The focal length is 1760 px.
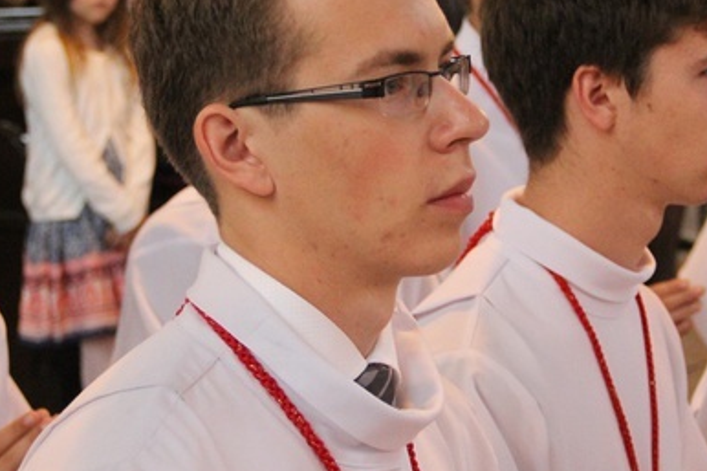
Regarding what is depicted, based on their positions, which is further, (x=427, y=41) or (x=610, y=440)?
(x=610, y=440)

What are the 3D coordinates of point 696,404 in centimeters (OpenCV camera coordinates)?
(58, 29, 298)

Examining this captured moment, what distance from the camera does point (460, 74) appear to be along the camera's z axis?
1900 mm

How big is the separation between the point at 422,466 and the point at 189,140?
43cm

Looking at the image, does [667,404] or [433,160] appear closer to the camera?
[433,160]

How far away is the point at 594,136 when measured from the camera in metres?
2.60

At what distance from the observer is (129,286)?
3.78 meters

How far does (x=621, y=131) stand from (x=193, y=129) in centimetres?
93

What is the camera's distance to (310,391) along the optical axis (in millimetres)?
1740

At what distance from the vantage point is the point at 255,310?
1769 millimetres

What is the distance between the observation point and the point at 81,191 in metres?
5.80

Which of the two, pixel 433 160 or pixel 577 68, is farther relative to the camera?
pixel 577 68

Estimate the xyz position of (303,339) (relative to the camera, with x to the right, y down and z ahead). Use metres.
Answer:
(-0.05, 0.10, 1.77)

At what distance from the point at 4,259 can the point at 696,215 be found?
3.81 m

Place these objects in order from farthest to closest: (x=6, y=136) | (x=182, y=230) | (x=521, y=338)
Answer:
1. (x=6, y=136)
2. (x=182, y=230)
3. (x=521, y=338)

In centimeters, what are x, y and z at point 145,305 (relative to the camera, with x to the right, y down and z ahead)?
(-44, 15, 374)

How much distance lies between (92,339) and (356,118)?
163 inches

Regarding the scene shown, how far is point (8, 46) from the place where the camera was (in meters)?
6.45

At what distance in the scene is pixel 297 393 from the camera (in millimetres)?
1749

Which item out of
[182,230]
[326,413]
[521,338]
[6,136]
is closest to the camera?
[326,413]

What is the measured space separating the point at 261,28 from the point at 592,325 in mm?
929

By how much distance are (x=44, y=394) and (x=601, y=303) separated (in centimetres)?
362

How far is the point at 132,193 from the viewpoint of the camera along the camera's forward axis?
586cm
